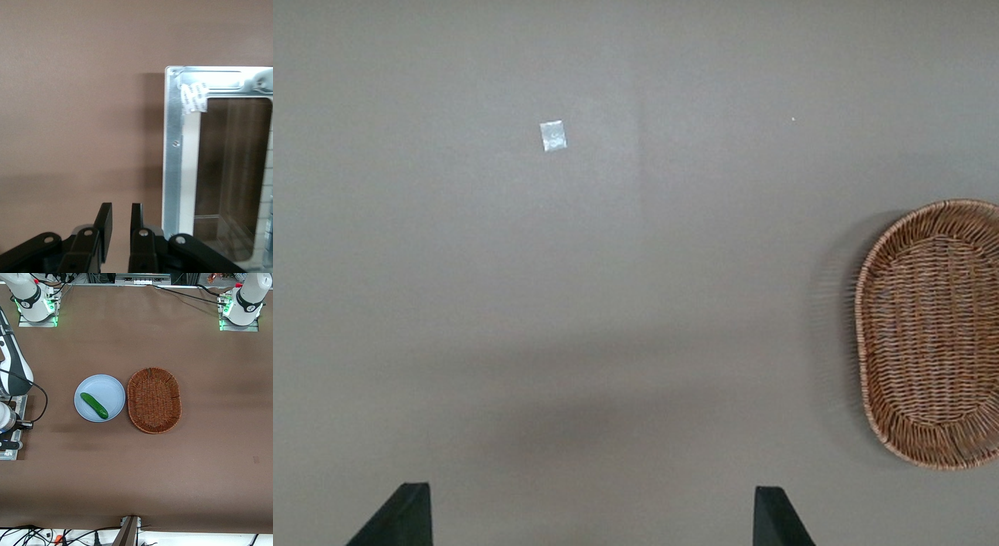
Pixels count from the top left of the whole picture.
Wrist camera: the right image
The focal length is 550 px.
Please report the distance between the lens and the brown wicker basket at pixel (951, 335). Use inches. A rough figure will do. 25 inches
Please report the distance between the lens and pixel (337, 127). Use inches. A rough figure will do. 23 inches
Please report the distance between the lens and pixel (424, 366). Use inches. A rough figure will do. 24 inches
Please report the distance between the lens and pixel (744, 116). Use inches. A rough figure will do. 24 inches
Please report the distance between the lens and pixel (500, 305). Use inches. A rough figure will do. 24 inches
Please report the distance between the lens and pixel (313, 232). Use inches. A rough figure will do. 23 inches
